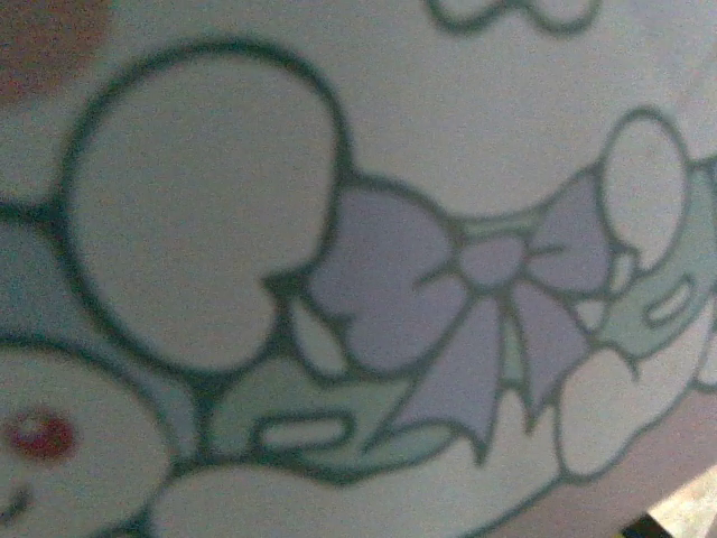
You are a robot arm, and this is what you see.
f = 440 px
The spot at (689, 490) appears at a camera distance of 24.5 cm.
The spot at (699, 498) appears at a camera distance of 25.6 cm.
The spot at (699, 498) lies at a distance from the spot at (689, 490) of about 2.0 cm.
